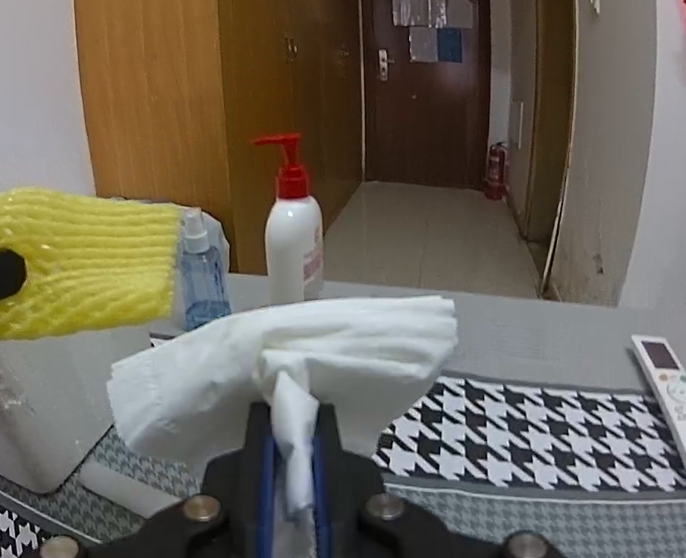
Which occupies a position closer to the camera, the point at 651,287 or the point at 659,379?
the point at 659,379

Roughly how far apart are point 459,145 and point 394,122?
22.18 inches

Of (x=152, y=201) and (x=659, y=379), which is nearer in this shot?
(x=659, y=379)

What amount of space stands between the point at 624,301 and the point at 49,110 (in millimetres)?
1947

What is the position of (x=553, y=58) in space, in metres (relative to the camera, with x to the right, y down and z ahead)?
(1.220, -1.243, 2.229)

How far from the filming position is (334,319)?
12.2 centimetres

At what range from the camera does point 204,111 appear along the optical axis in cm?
137.6

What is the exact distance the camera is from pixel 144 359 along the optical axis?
0.13 m

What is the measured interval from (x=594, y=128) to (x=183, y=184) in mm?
1514

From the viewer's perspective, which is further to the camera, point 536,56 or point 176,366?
point 536,56

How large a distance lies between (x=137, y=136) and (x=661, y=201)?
1.68m

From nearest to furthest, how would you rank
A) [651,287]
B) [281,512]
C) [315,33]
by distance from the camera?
1. [281,512]
2. [651,287]
3. [315,33]

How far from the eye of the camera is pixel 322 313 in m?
0.12

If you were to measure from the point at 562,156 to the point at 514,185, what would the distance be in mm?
697

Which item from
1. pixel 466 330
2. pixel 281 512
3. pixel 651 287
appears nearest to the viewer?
pixel 281 512

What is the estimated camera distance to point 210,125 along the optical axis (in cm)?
139.5

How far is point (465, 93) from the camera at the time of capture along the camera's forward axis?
3470 mm

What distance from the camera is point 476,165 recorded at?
3.70 metres

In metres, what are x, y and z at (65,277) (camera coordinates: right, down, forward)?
(-0.107, -0.001, 0.157)

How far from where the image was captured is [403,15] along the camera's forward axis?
329.3cm

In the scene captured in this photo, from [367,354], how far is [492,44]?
12.602ft

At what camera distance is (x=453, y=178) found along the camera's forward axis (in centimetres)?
379.3

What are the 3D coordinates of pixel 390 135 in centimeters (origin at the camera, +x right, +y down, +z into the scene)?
(41.2, -119.4, 375.2)
